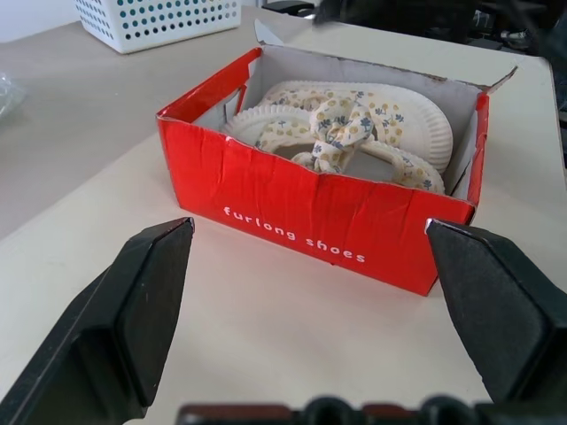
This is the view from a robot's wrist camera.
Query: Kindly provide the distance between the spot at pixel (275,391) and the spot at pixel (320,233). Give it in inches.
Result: 3.7 inches.
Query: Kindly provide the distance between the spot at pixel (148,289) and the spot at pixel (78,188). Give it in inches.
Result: 9.4 inches.
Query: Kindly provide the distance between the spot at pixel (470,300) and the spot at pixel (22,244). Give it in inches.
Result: 10.1 inches.
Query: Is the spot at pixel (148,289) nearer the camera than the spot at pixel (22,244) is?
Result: Yes.
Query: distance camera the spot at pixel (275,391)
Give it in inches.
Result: 6.4 inches.
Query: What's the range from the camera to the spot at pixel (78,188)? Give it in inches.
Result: 10.5 inches.
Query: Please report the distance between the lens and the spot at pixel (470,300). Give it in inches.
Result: 3.2 inches.
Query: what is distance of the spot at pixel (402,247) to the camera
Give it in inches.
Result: 7.9 inches.
